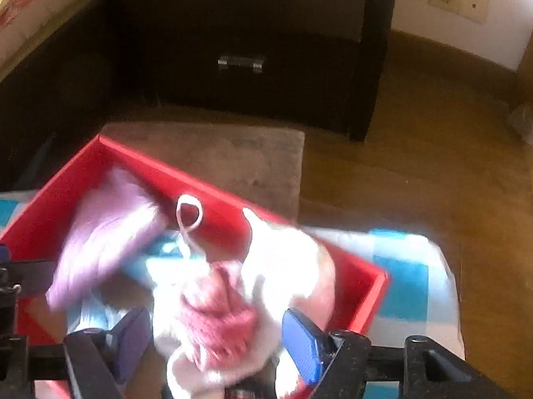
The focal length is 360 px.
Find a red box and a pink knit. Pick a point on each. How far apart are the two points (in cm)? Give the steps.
Red box: pixel (36, 235), depth ≈ 29.5 cm
Pink knit: pixel (216, 318), depth ≈ 22.0 cm
Gap in the image plane ≈ 17.2 cm
Depth gap = 29.5 - 22.0 = 7.5 cm
Distance = sqrt(gap in the image plane^2 + depth gap^2) = sqrt(17.2^2 + 7.5^2) = 18.8 cm
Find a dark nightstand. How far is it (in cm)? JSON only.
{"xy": [258, 7], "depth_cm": 50.3}
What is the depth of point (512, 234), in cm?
54.0
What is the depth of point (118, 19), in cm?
61.1
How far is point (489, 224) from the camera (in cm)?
56.0
